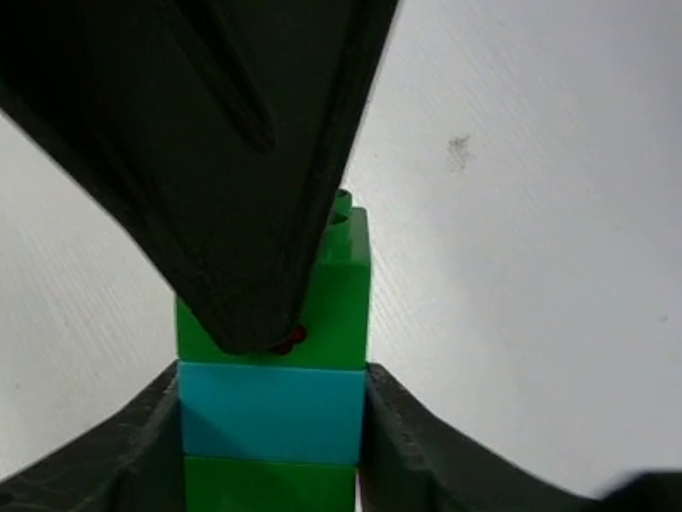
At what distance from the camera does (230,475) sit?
121 millimetres

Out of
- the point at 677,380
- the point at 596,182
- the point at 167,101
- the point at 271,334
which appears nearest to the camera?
the point at 167,101

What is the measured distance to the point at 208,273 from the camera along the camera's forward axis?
9.9 cm

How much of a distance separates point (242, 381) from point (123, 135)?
5.0cm

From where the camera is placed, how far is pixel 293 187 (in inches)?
3.55

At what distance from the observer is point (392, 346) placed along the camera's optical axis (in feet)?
1.127

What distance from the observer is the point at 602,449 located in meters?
0.343

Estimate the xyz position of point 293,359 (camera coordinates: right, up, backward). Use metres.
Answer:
(-0.008, -0.018, -0.116)

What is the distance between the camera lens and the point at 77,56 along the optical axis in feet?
0.260

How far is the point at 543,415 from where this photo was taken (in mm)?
344

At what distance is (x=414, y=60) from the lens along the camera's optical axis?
39.7 centimetres

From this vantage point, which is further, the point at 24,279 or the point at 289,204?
the point at 24,279

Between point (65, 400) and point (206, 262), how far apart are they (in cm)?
25.2

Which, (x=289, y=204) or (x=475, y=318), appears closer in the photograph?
(x=289, y=204)

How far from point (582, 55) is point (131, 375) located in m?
0.316

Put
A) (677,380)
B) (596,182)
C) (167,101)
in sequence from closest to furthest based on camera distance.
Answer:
(167,101)
(677,380)
(596,182)

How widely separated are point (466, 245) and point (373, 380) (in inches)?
9.78

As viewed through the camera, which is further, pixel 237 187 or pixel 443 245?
pixel 443 245

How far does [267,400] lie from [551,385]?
0.866 ft

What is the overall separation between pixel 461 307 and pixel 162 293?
0.507 feet

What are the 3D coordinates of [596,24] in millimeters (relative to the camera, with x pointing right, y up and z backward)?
(152, 138, -422)

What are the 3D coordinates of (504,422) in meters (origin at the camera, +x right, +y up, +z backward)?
(0.081, -0.083, -0.340)

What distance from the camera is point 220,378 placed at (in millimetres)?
116
